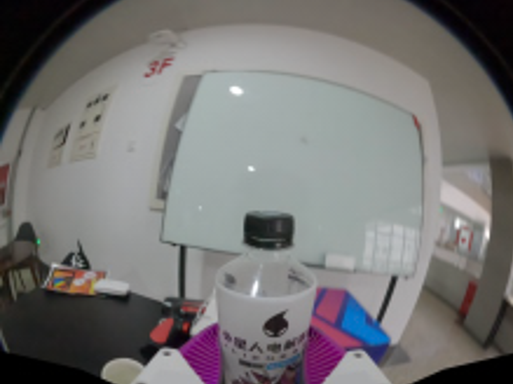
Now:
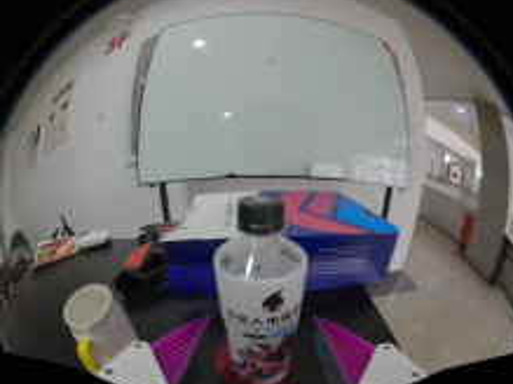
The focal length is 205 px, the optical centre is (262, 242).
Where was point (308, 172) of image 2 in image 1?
[322, 260]
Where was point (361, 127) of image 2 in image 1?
[379, 218]
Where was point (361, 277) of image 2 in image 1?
hidden
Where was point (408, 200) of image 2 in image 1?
[414, 279]
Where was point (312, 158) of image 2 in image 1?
[329, 247]
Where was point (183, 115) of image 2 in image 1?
[214, 184]
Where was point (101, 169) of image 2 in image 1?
[124, 203]
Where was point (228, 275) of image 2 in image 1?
moved
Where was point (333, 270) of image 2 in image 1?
hidden
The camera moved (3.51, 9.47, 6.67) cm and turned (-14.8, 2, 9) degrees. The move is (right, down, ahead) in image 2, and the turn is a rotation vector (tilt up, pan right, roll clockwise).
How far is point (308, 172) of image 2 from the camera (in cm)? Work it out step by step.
In image 1: (322, 260)
Lens distortion: too large to triangulate
Estimated depth ≈ 74.3 cm
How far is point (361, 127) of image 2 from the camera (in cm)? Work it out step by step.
In image 1: (379, 218)
Lens distortion: too large to triangulate
Estimated depth ≈ 67.7 cm
